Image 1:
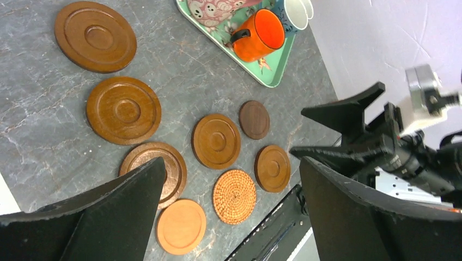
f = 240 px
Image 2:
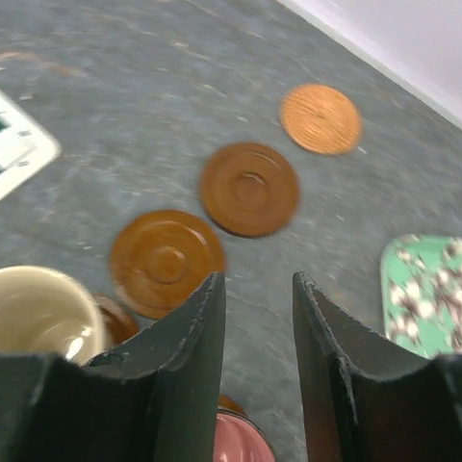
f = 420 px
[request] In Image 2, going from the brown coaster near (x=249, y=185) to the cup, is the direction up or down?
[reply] down
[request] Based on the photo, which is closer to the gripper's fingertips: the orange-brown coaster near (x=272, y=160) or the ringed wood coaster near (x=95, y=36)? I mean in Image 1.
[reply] the ringed wood coaster
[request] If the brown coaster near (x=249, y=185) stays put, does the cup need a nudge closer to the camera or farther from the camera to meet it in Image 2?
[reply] farther
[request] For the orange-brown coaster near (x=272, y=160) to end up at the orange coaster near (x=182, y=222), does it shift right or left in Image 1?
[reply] left
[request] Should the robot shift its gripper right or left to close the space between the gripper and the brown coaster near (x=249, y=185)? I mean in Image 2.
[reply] left
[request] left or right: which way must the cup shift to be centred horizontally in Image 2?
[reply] right
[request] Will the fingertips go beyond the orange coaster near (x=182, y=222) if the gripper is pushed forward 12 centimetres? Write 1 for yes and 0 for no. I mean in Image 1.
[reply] 1
